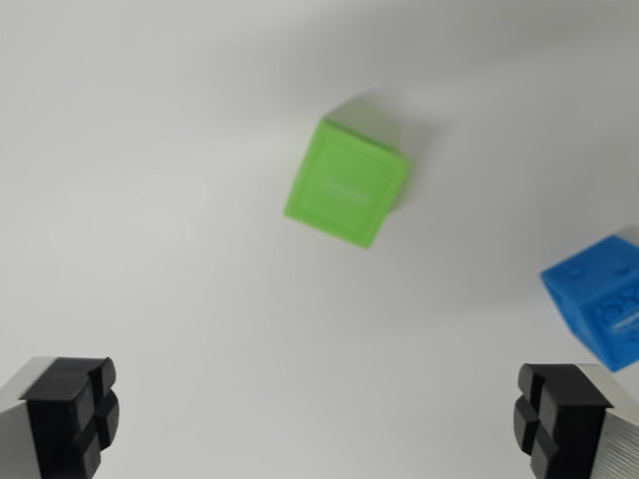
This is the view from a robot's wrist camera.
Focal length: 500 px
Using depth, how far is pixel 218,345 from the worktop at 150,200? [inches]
About 4.4 inches.
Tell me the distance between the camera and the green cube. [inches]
About 10.9 inches.
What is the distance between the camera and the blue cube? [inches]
About 11.6 inches.
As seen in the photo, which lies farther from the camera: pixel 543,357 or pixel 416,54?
Pixel 543,357.
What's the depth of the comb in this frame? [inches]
Not in view.
